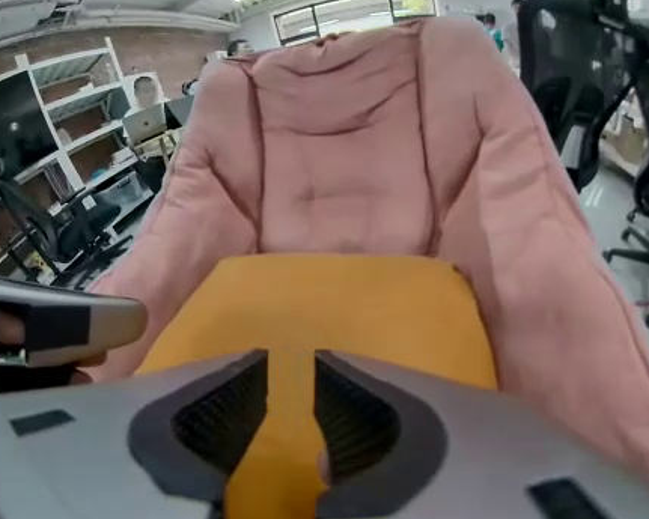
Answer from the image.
1. distance the spot at pixel [485, 170] and the spot at pixel [188, 197]
(in cm) Digits only.
45.7
2. Give me the depth of the spot at pixel [188, 187]. (in cm) Digits only.
35.2
3. The spot at pixel [207, 185]: more than 20 centimeters from the lens or not?
Yes
4. Which is nearer to the camera, would you say: the spot at pixel [440, 172] or the spot at pixel [485, 170]?
spot at pixel [485, 170]
